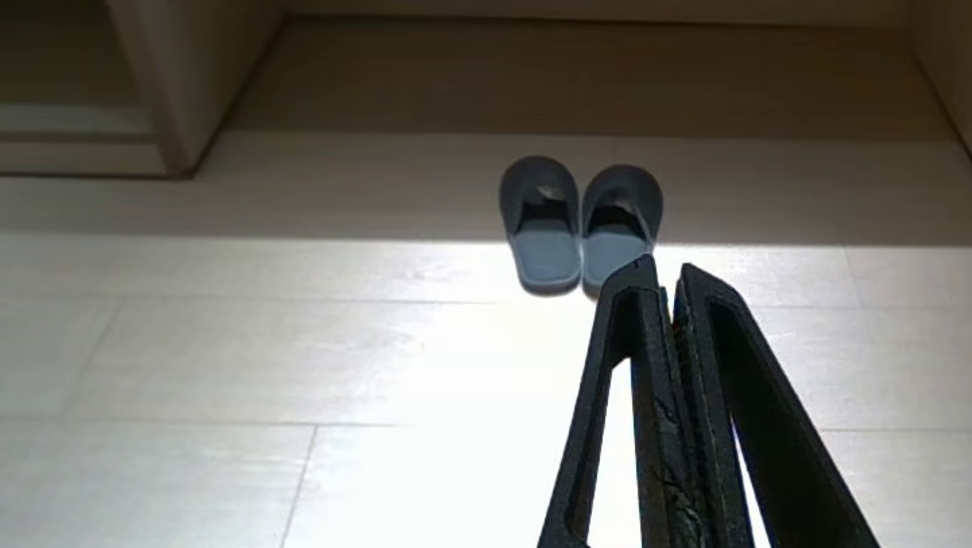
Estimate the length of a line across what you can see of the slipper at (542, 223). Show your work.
True size ≈ 9.4 cm
Edges: (505, 225), (574, 223)
Size in pixels = √((574 - 505)² + (225 - 223)²) = 69 px
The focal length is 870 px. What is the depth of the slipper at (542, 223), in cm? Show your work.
Depth = focal length · true size / size in pixels = 870 · 9.4 / 69 = 118.5 cm
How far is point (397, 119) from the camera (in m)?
1.397
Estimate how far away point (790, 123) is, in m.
1.419
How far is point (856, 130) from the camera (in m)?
1.410
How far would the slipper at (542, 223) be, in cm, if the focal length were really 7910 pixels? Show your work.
Depth = focal length · true size / size in pixels = 7910 · 9.4 / 69 = 1077.6 cm
